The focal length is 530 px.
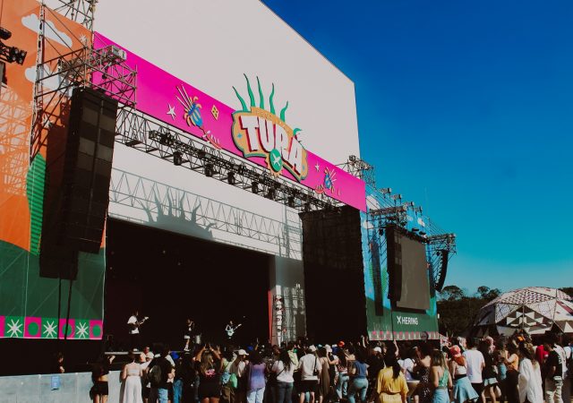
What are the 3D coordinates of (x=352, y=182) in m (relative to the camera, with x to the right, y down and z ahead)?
(2.90, -0.85, 23.47)

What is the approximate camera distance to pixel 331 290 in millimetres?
23391

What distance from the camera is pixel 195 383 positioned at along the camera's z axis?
33.5 feet

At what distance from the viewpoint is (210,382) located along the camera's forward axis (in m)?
8.23

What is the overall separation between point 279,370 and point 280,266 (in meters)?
13.3

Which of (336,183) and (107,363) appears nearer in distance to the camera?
(107,363)

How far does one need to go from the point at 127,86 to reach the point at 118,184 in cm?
408

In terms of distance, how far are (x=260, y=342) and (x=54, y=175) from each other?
1341 cm

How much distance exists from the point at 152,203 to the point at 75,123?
21.9 feet

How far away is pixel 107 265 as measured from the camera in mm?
23312

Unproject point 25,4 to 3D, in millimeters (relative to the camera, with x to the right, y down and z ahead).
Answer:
(-5921, -4479, 12086)

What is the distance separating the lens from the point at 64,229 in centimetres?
1055

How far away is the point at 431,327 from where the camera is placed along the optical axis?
28.8m

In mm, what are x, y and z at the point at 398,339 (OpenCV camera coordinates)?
(5237, 6447, 24828)

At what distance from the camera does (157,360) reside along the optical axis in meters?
9.63

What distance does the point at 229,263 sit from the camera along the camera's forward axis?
2488cm

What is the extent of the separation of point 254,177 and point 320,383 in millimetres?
8367

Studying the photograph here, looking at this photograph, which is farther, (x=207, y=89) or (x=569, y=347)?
(x=207, y=89)

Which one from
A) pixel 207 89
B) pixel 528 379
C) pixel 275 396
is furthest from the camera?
pixel 207 89

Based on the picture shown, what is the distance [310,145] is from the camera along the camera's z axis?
25.9 m

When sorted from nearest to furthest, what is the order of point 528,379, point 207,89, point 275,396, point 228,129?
1. point 528,379
2. point 275,396
3. point 228,129
4. point 207,89

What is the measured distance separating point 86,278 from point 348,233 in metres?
14.0
